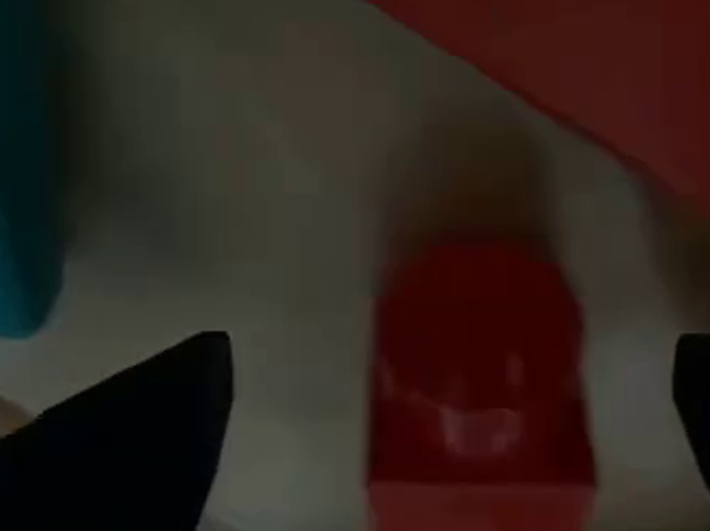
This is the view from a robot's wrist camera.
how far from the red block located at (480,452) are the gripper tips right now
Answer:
19 millimetres.
